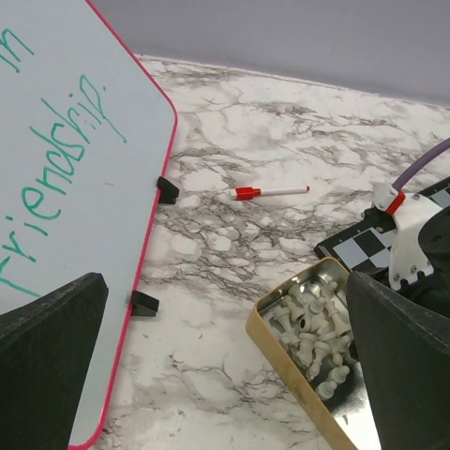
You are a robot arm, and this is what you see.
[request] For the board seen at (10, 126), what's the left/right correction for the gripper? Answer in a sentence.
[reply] The lateral offset of the board from the gripper fingertips is 179 millimeters to the left.
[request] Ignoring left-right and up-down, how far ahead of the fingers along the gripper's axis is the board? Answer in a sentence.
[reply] The axial distance from the jaws to the board is 191 millimeters.
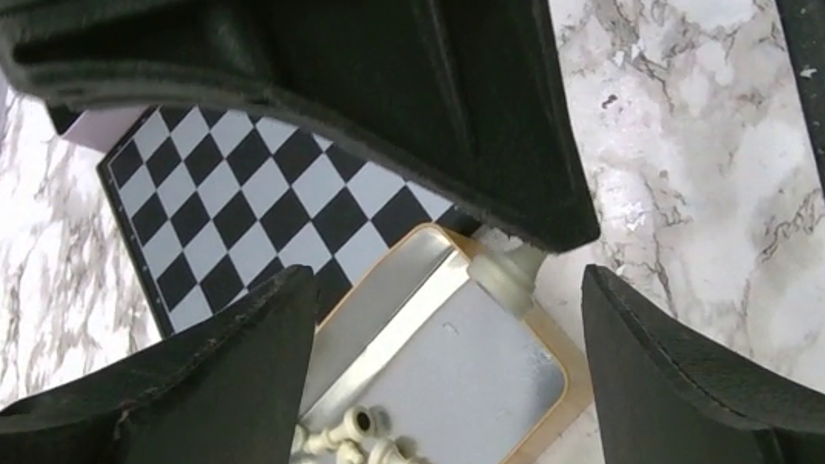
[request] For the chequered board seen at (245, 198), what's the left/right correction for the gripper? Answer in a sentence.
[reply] The lateral offset of the chequered board seen at (245, 198) from the gripper fingertips is 150 millimeters to the left.
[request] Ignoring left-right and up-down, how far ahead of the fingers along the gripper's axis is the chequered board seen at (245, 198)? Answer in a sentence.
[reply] The axial distance from the jaws to the chequered board seen at (245, 198) is 210 millimeters.
